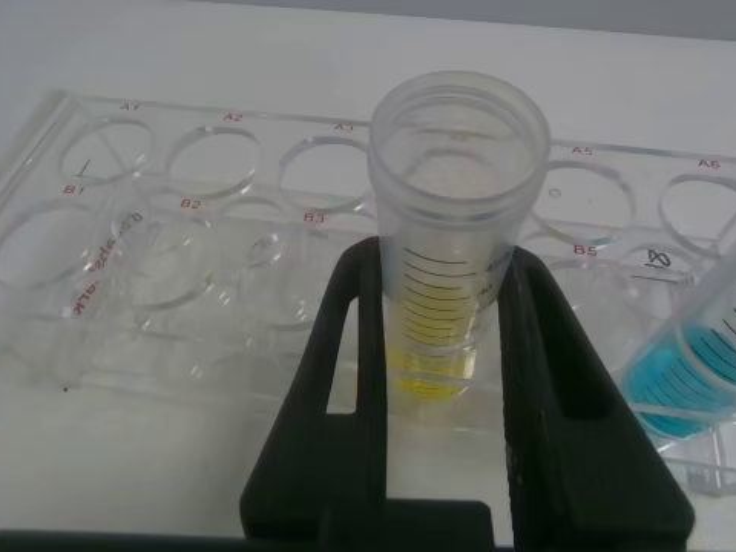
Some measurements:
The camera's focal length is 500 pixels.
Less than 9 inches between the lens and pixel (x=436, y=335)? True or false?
true

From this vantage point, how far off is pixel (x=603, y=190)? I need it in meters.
Approximately 0.230 meters.

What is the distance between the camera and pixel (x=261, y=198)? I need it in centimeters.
About 23.9 centimeters.

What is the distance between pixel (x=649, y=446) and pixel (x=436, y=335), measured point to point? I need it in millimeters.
It's about 64 millimeters.

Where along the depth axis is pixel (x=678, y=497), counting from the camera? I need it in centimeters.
I'd estimate 6.5 centimeters.

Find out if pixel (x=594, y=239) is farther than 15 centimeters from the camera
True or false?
true

